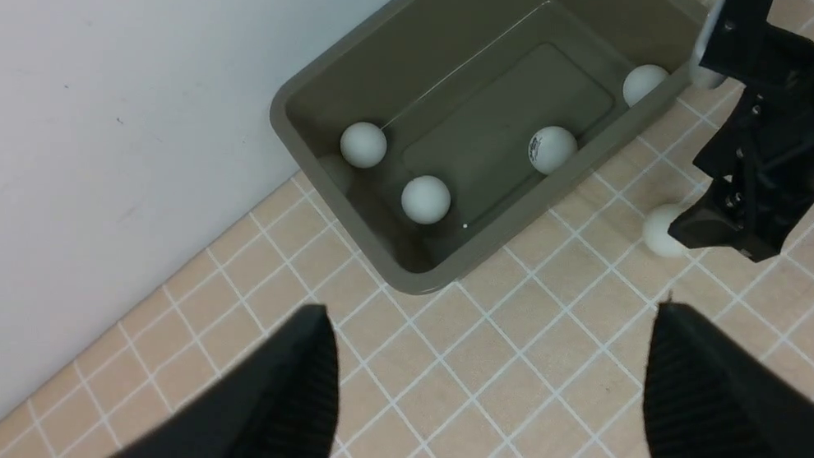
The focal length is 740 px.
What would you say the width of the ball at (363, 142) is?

I'd put it at 3.8 cm.

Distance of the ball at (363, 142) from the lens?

The ball at (363, 142) sits about 62.8 cm away.

